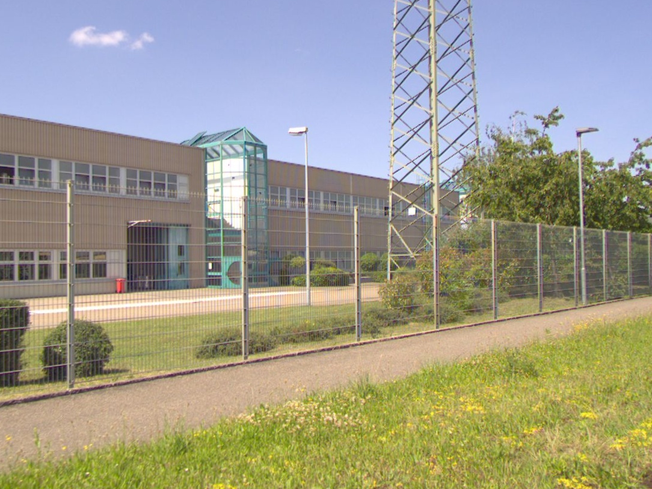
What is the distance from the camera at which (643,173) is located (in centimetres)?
2621

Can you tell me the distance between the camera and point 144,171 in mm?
39908

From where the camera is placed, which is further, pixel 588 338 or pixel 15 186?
pixel 15 186

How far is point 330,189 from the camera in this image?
189 ft

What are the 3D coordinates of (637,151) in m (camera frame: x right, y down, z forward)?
(11.67, -3.43, 25.16)

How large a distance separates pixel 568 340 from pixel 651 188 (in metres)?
17.4

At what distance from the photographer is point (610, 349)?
9.13m

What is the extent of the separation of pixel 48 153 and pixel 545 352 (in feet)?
108

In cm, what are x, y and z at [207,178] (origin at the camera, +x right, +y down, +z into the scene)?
(-1039, -552, 5112)

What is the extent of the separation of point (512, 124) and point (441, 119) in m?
17.6

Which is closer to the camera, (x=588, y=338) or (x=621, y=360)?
(x=621, y=360)

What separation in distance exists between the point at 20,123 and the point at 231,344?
2790 centimetres

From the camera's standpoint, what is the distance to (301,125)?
26.5m

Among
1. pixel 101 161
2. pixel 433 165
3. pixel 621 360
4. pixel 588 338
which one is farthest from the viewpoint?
pixel 101 161

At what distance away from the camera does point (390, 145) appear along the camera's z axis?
29614 mm

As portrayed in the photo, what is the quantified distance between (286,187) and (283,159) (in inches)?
93.8

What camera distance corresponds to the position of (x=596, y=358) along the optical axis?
328 inches

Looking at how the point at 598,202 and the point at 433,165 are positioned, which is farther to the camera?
the point at 433,165

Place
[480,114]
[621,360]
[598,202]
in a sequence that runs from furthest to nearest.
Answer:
[480,114], [598,202], [621,360]

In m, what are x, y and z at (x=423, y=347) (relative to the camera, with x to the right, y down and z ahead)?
(1.42, 1.49, 9.35)

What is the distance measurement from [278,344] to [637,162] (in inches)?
769

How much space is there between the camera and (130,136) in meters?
38.8

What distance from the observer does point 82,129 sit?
35824 millimetres
